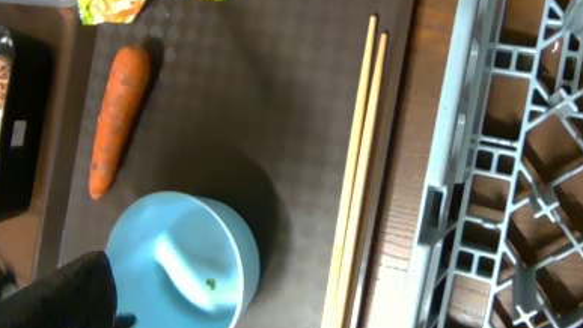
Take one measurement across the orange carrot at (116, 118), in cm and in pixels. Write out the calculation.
Physical size ≈ 13.5 cm
Edge pixels: (94, 197), (137, 47)
Size in the image = sqrt((137 - 94)^2 + (197 - 47)^2) = 156 px
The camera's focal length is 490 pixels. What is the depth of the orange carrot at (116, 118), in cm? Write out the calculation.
Distance from the camera = focal length * physical size / size in the image = 490 * 13.5 / 156 = 42.4 cm
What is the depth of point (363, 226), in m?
0.349
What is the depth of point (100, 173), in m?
0.407
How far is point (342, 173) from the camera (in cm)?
35.8
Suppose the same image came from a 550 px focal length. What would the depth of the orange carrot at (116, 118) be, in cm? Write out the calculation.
Distance from the camera = focal length * physical size / size in the image = 550 * 13.5 / 156 = 47.6 cm
